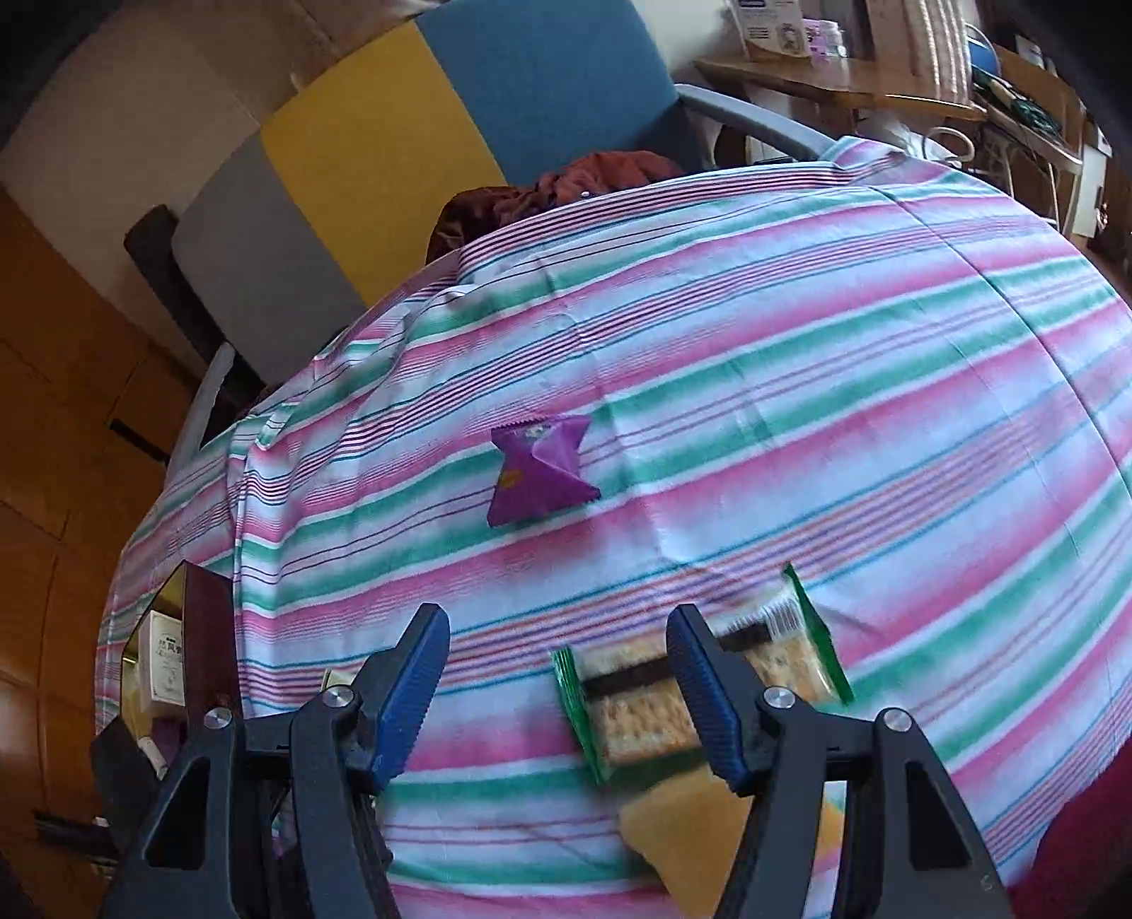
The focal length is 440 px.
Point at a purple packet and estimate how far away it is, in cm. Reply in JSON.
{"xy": [540, 480], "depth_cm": 20.2}
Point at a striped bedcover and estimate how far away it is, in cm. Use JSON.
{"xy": [850, 368], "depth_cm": 19.5}
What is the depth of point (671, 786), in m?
0.118
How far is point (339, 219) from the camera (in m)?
0.644
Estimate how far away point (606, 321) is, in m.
0.273
